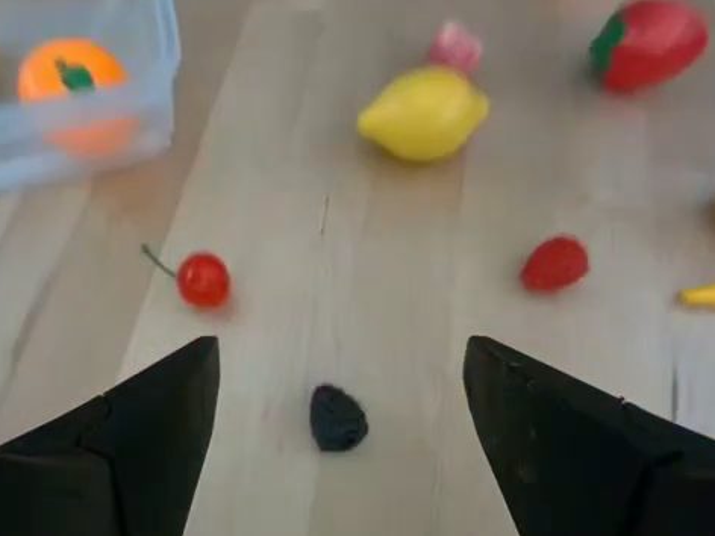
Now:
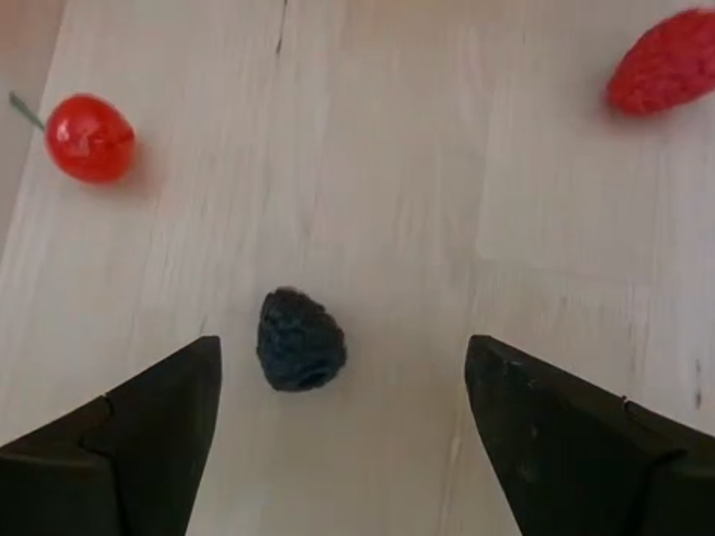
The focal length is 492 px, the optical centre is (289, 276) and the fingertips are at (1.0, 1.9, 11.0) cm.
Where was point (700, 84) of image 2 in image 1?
[571, 275]
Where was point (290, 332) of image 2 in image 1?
[331, 410]
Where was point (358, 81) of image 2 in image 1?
[372, 256]
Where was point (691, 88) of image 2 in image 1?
[567, 277]
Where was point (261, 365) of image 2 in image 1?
[312, 433]
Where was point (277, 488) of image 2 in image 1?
[319, 520]
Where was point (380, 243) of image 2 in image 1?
[387, 358]
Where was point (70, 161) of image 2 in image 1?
[192, 292]
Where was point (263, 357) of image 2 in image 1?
[313, 427]
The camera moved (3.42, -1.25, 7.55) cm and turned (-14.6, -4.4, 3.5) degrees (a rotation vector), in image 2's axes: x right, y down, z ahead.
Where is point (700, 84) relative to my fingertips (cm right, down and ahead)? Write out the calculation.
Same point in image 1: (571, 275)
Lens distortion: small
With the camera's turn undone = (571, 275) rotated by (14.6, 4.4, -3.5) degrees = (632, 123)
Disparity in x = 632 - 700 = -68 px
Pixels from centre = 632 - 289 = 343 px
Depth = (focal length × move right - pixels from centre × move ahead) / disparity = (492 × 3.42 - 343 × 7.55) / (-68) = (1682.64 - 2589.65) / (-68) = -907.01 / (-68) = 13.3 cm
Right of the camera = (x - centre x) × depth / focal length = (700 - 289) × 13.3 / 492 = 11.1 cm
Down from the camera = (y - centre y) × depth / focal length = (84 - 276) × 13.3 / 492 = -5.2 cm
Offset = (right, down, depth) - fingertips = (11.1, -5.2, 13.3) - (1.0, 1.9, 11.0) = (10.1, -7.1, 2.3) cm
Is that point where the fingertips would close? no
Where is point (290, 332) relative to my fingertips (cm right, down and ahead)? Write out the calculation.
Same point in image 1: (331, 410)
Lens distortion: small
With the camera's turn undone = (331, 410) rotated by (14.6, 4.4, -3.5) degrees = (372, 278)
Disparity in x = 372 - 290 = 82 px
Pixels from centre = 372 - 289 = 83 px
Depth = (focal length × move right - pixels from centre × move ahead) / disparity = (492 × 3.42 - 83 × 7.55) / 82 = (1682.64 - 626.65) / 82 = 1055.99 / 82 = 12.9 cm
Right of the camera = (x - centre x) × depth / focal length = (290 - 289) × 12.9 / 492 = 0.0 cm
Down from the camera = (y - centre y) × depth / focal length = (332 - 276) × 12.9 / 492 = 1.5 cm
Offset = (right, down, depth) - fingertips = (0.0, 1.5, 12.9) - (1.0, 1.9, 11.0) = (-1.0, -0.4, 1.9) cm
Is that point where the fingertips would close? no
